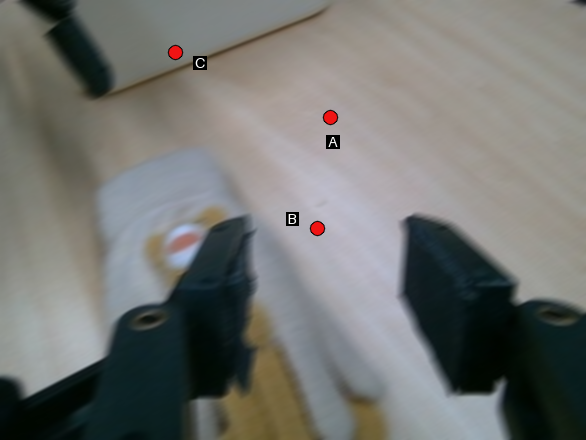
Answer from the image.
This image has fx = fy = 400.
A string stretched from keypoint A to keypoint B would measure 10.4 cm.
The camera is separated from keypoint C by 33.7 cm.
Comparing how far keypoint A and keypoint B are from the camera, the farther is keypoint A.
